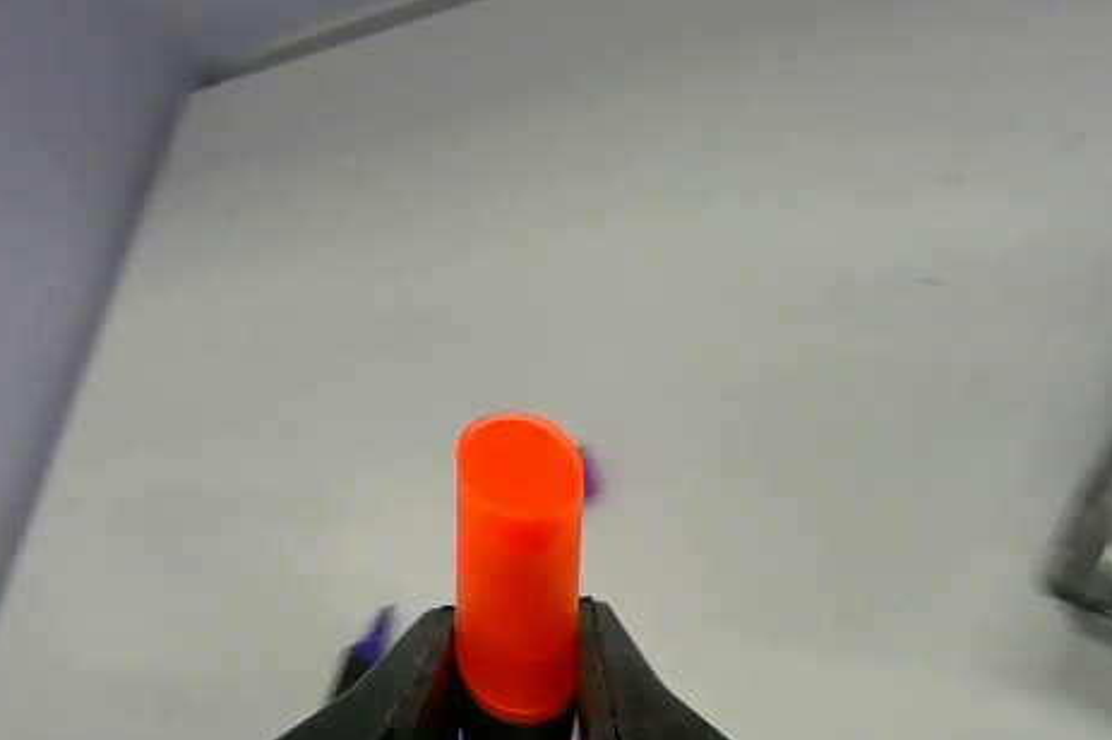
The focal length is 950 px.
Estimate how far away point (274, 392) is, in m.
0.608
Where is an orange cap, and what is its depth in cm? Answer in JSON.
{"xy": [517, 462], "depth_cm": 11.8}
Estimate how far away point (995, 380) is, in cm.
36.7
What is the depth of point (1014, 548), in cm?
34.3
